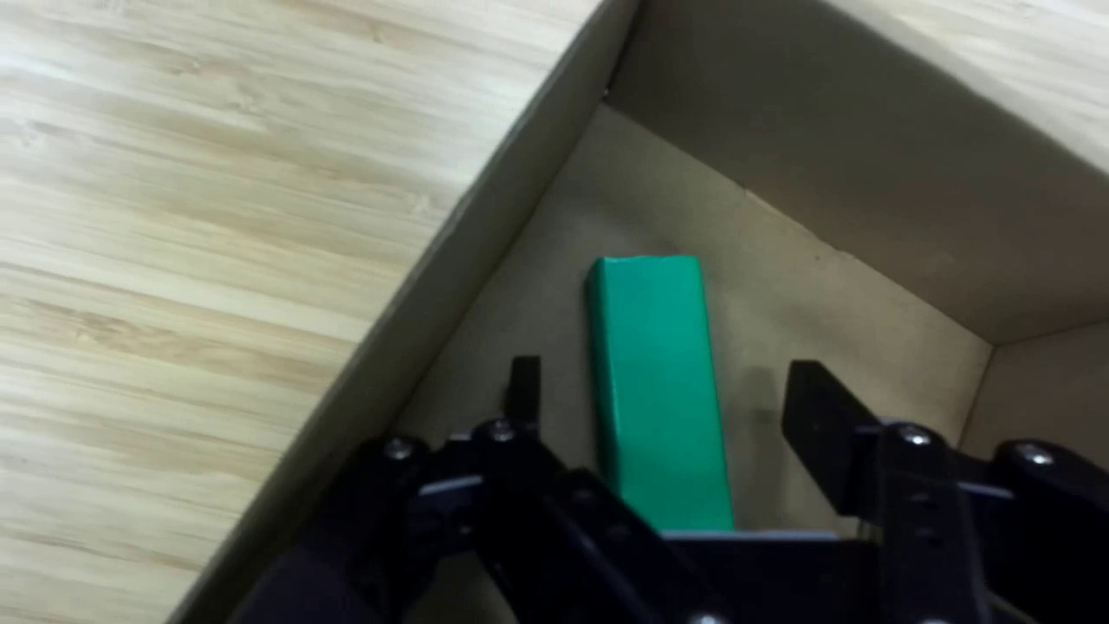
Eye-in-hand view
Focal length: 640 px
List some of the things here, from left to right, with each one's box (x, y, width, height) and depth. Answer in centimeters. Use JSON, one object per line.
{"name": "brown cardboard box", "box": [177, 0, 932, 622], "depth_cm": 17.6}
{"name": "green rectangular block", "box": [587, 256, 146, 274], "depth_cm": 15.3}

